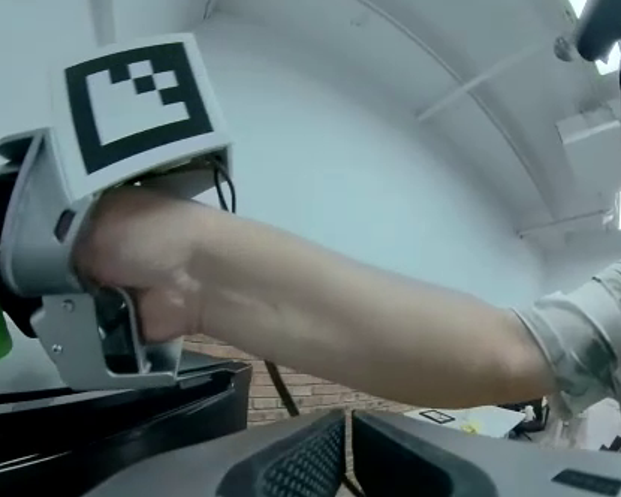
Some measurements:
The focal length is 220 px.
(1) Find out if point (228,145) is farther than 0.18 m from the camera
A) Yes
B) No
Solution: B
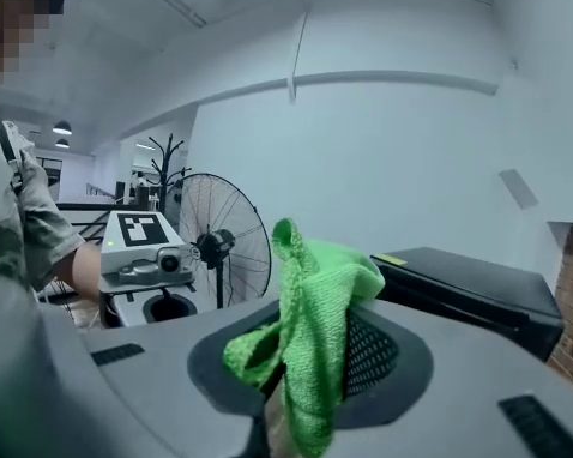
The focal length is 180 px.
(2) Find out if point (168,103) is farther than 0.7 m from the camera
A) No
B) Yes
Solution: B
